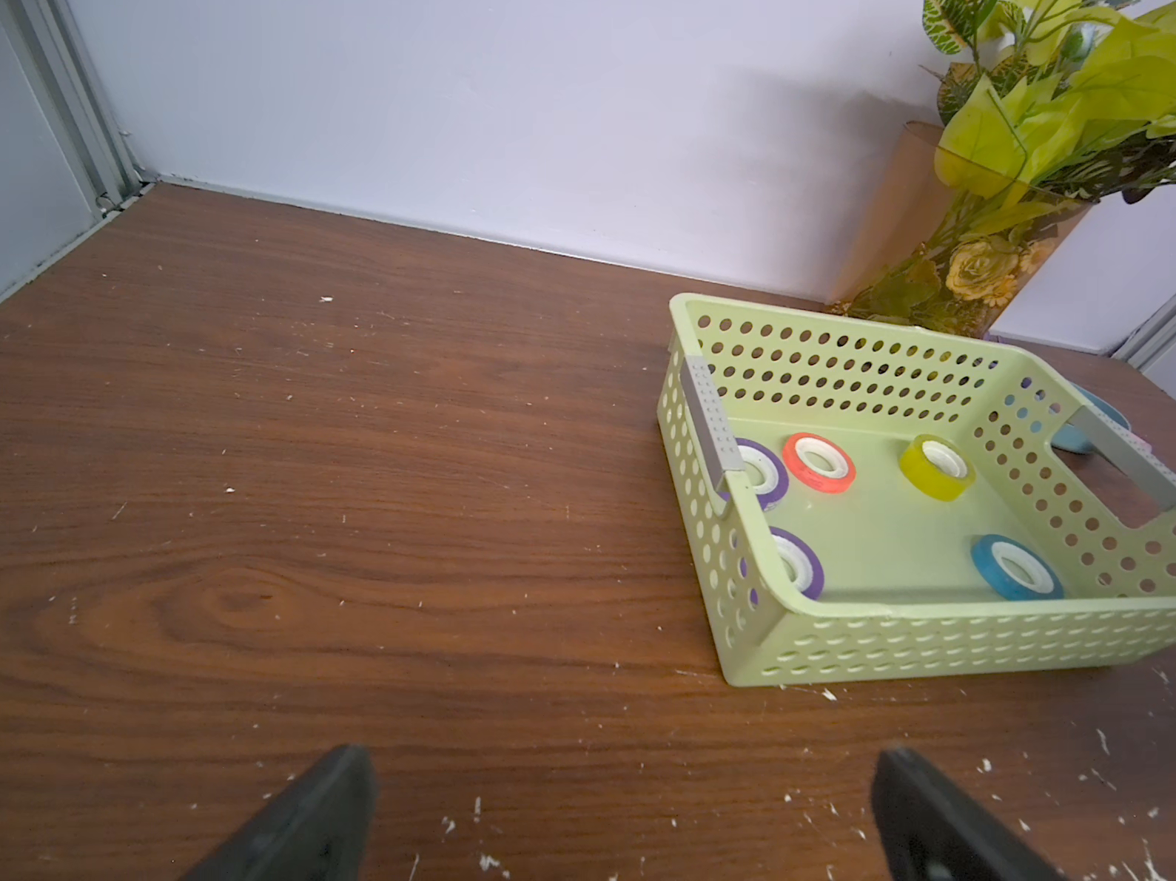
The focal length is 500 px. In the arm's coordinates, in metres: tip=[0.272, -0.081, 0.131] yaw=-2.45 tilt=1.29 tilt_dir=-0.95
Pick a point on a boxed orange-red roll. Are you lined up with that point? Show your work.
Boxed orange-red roll: at (819, 462)
Spot straight below the gripper: (546, 877)
Error right in the image ≈ 0.175 m
Error up in the image ≈ 0.234 m
Image right, in the arm's axes = (cos(yaw), sin(yaw)) = (cos(-2.45), sin(-2.45)) = (-0.770, -0.638)
Image up, in the arm's axes = (-sin(yaw), cos(yaw)) = (0.638, -0.770)
Move = error right * image right + error up * image up = 0.175 * (-0.770, -0.638) + 0.234 * (0.638, -0.770) = (0.015, -0.292) m
New position = tip + move = (0.272, -0.081) + (0.015, -0.292) = (0.287, -0.373) m
Length of the move = sqrt(0.015^2 + (-0.292)^2) = 0.292 m
Lined up (within 0.02 m)? 0.292 >= 0.02, so no
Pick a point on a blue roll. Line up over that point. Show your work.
Blue roll: at (1014, 565)
Spot straight below the gripper: (546, 877)
Error right in the image ≈ 0.300 m
Error up in the image ≈ 0.170 m
Image right, in the arm's axes = (cos(yaw), sin(yaw)) = (cos(-2.45), sin(-2.45)) = (-0.770, -0.638)
Image up, in the arm's axes = (-sin(yaw), cos(yaw)) = (0.638, -0.770)
Move = error right * image right + error up * image up = 0.300 * (-0.770, -0.638) + 0.170 * (0.638, -0.770) = (-0.123, -0.322) m
New position = tip + move = (0.272, -0.081) + (-0.123, -0.322) = (0.149, -0.403) m
Length of the move = sqrt((-0.123)^2 + (-0.322)^2) = 0.345 m
Lined up before moving (within 0.02 m)? 0.345 >= 0.02, so no
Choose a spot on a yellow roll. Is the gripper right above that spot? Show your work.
Yellow roll: at (936, 467)
Spot straight below the gripper: (546, 877)
Error right in the image ≈ 0.257 m
Error up in the image ≈ 0.231 m
Image right, in the arm's axes = (cos(yaw), sin(yaw)) = (cos(-2.45), sin(-2.45)) = (-0.770, -0.638)
Image up, in the arm's axes = (-sin(yaw), cos(yaw)) = (0.638, -0.770)
Move = error right * image right + error up * image up = 0.257 * (-0.770, -0.638) + 0.231 * (0.638, -0.770) = (-0.051, -0.342) m
New position = tip + move = (0.272, -0.081) + (-0.051, -0.342) = (0.221, -0.423) m
Length of the move = sqrt((-0.051)^2 + (-0.342)^2) = 0.346 m
Lined up (within 0.02 m)? 0.346 >= 0.02, so no
